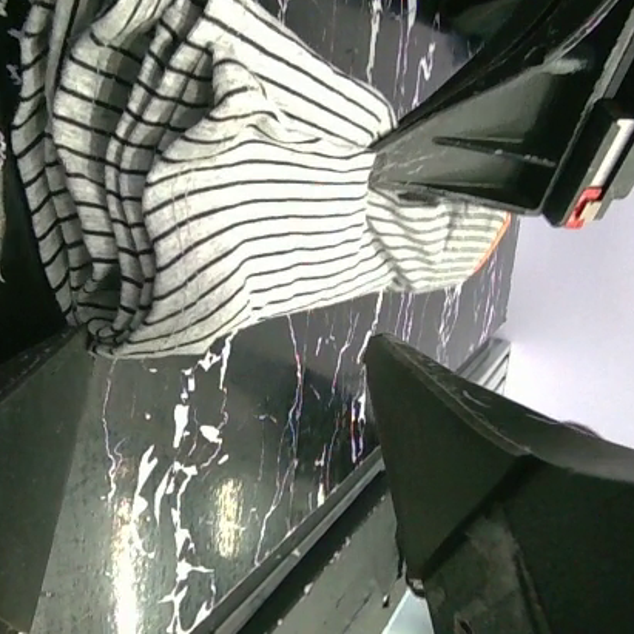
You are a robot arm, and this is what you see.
Q: side-to-side offset of the cloth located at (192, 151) from fingertips
A: Left by 0.3 in.
Q: How far in front of the end effector tip, along its axis, is the cloth?
A: 1.1 in.
